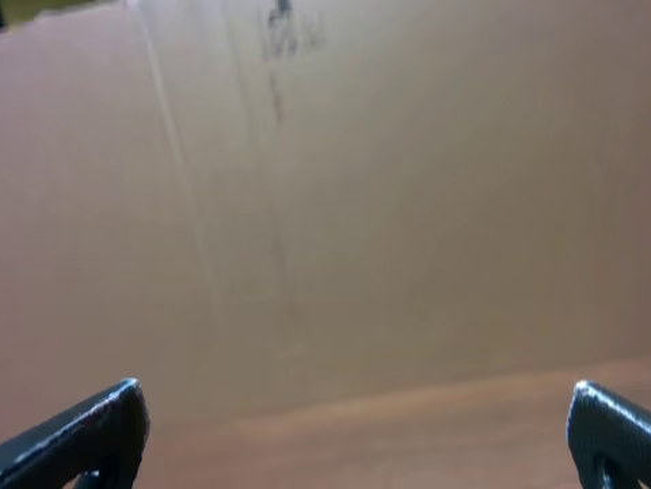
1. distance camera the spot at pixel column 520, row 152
27.5 inches
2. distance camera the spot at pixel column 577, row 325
29.8 inches
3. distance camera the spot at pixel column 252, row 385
34.0 inches
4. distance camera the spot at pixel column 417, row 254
30.0 inches
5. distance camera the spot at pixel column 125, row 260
32.7 inches
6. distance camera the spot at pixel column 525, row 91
26.6 inches
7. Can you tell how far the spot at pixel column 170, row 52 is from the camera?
28.7 inches
